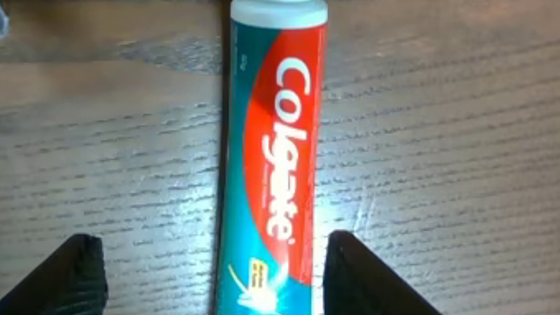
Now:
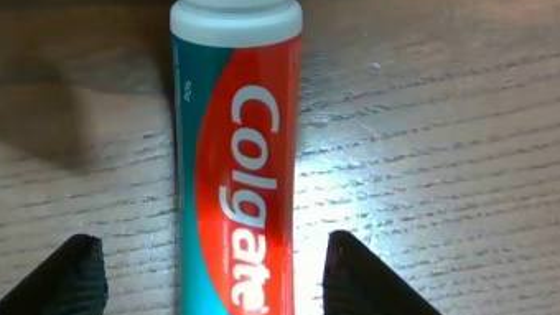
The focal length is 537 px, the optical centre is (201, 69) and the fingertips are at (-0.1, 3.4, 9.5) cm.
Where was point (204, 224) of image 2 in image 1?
[248, 167]
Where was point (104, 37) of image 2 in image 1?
[174, 25]
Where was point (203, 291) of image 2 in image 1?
[243, 224]
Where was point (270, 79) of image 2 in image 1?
[305, 54]
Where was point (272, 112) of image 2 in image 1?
[305, 79]
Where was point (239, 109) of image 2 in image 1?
[282, 75]
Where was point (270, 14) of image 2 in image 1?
[307, 6]
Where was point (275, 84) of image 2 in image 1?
[309, 58]
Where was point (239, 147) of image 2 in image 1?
[280, 104]
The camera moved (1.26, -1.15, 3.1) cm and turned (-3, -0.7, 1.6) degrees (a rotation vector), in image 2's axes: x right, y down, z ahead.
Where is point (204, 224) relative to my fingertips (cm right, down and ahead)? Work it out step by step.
In image 1: (248, 167)
Lens distortion: small
Without the rotation = (248, 167) rotated by (3, 0.7, -1.6) degrees = (257, 137)
Shift in y = 137 - 224 = -87 px
Pixels from centre = 137 - 69 = 68 px
Depth = (focal length * move down - pixels from centre * move ahead) / shift = (537 * (-1.15) - 68 * 3.1) / (-87) = (-617.55 - 210.8) / (-87) = -828.35 / (-87) = 9.5 cm
Right of the camera = (x - centre x) * depth / focal length = (204 - 201) * 9.5 / 537 = 0.1 cm
Down from the camera = (y - centre y) * depth / focal length = (224 - 69) * 9.5 / 537 = 2.7 cm
Offset = (right, down, depth) - fingertips = (0.1, 2.7, 9.5) - (-0.1, 3.4, 9.5) = (0.2, -0.7, 0.0) cm
Between the fingers? yes
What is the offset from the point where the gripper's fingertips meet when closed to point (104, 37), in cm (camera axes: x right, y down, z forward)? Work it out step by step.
In image 1: (174, 25)
Lens distortion: small
Without the rotation = (174, 25) rotated by (3, 0.7, -1.6) degrees = (179, -3)
Shift in x = 179 - 104 = 75 px
Pixels from centre = 179 - 201 = -22 px
Depth = (focal length * move right - pixels from centre * move ahead) / shift = (537 * 1.26 - (-22) * 3.1) / 75 = (676.62 - (-68.2)) / 75 = 744.82 / 75 = 9.9 cm
Right of the camera = (x - centre x) * depth / focal length = (104 - 201) * 9.9 / 537 = -1.8 cm
Down from the camera = (y - centre y) * depth / focal length = (37 - 69) * 9.9 / 537 = -0.6 cm
Offset = (right, down, depth) - fingertips = (-1.8, -0.6, 9.9) - (-0.1, 3.4, 9.5) = (-1.7, -4.0, 0.4) cm
Between the fingers? no
